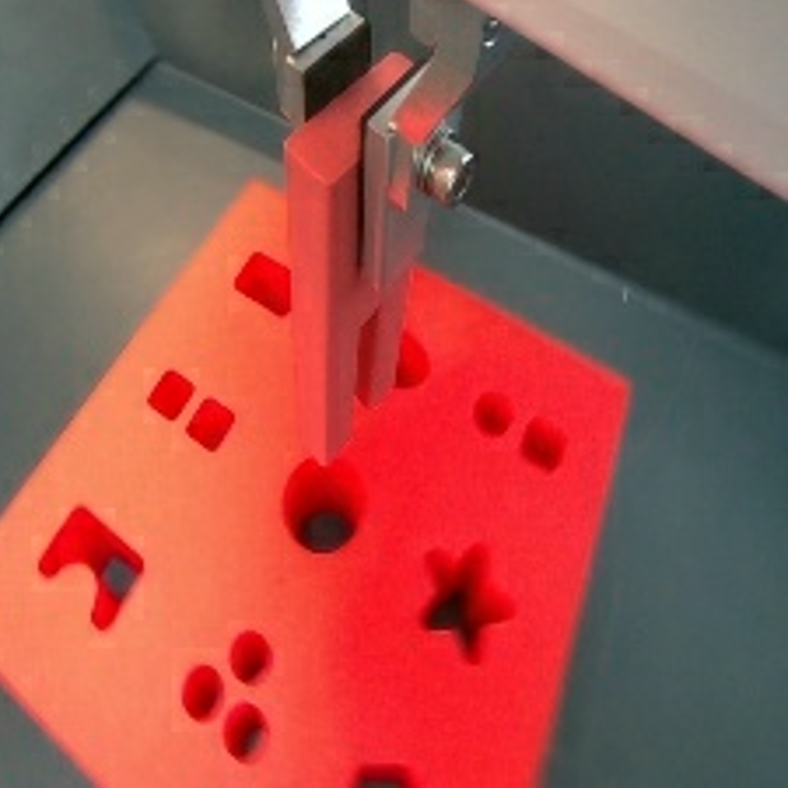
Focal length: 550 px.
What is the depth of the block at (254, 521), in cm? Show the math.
Real size ~ 23.1 cm
Opposite edges: (71, 420), (558, 690)
Size in pixels = sqrt((558 - 71)**2 + (690 - 420)**2) = 557 px
Distance = focal length * real size / size in pixels = 550 * 23.1 / 557 = 22.8 cm
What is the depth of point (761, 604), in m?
0.270
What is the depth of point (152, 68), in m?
0.475
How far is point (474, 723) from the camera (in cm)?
20.3
